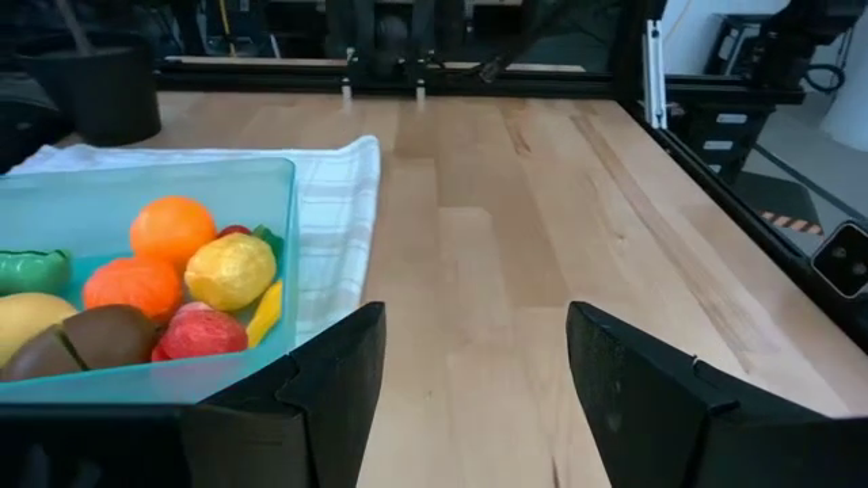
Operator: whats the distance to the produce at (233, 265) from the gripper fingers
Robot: I'd put it at 21.4 cm.
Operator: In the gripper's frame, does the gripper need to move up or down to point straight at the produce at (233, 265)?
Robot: Move down.
